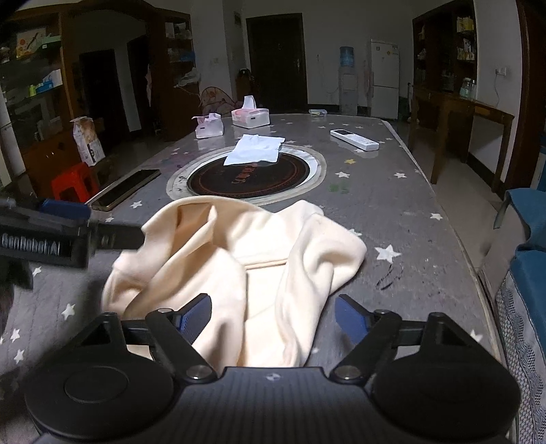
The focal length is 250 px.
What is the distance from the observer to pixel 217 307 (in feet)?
0.663

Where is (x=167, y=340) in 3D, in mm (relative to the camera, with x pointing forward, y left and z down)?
(72, 34, 33)

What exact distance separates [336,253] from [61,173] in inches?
87.84

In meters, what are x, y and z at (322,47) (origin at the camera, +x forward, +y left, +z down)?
(3.605, -0.898, -3.438)

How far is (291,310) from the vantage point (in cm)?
19.0

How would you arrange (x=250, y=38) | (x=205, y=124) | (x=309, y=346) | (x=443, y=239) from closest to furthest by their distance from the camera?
(x=309, y=346) → (x=443, y=239) → (x=205, y=124) → (x=250, y=38)

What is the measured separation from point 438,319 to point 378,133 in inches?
28.81

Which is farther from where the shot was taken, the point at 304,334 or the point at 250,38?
the point at 250,38

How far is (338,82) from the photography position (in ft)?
12.964

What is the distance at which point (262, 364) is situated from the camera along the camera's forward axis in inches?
6.62

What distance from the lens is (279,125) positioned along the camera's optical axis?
78.4 centimetres

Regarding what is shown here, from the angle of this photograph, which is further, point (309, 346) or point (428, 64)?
point (428, 64)

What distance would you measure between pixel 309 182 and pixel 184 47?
421.2 centimetres

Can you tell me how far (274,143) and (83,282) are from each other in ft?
1.654

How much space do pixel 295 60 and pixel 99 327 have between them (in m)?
5.049

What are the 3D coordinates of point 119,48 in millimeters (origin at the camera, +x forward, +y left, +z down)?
(3185, 2961, -3636)

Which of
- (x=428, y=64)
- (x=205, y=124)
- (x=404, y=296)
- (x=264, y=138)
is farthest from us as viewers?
(x=428, y=64)

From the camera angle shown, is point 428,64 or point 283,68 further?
point 283,68

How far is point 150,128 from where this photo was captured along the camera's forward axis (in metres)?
3.928

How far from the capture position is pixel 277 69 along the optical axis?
157.67 inches

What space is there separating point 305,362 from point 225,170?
419mm

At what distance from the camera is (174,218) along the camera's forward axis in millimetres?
219

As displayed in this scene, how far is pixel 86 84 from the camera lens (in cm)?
299.5
